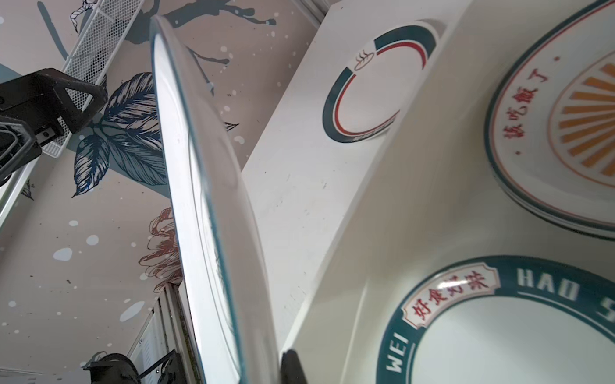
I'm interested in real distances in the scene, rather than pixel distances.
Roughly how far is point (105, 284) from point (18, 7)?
1.739 ft

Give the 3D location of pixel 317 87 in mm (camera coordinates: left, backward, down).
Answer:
(-15, -576, -187)

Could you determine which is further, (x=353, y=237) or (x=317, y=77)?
(x=317, y=77)

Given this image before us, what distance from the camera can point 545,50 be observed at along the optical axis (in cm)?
27.1

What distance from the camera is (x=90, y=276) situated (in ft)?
2.000

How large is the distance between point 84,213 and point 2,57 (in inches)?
11.53

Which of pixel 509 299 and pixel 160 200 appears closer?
pixel 509 299

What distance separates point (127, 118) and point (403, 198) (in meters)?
0.571

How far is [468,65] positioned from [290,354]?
28.1 cm

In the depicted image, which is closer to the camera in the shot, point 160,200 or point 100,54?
point 100,54

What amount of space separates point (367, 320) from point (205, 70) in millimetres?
583

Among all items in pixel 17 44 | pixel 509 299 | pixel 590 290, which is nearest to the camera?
pixel 590 290

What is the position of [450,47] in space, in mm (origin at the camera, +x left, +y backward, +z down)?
(-117, -266, -114)

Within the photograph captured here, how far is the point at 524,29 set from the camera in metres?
0.280

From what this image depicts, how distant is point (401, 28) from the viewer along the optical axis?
44.4 cm

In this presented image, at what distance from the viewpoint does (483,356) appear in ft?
0.734

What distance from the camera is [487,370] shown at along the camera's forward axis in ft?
0.719

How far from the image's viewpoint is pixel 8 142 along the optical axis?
221 mm

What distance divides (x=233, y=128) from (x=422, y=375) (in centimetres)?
60.1

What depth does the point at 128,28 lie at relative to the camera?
50.1cm

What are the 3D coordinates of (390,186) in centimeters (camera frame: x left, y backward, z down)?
(-7.0, -26.6, -0.4)

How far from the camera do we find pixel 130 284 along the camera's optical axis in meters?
0.661

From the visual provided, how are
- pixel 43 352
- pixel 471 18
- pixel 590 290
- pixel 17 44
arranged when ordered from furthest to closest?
pixel 43 352, pixel 17 44, pixel 471 18, pixel 590 290
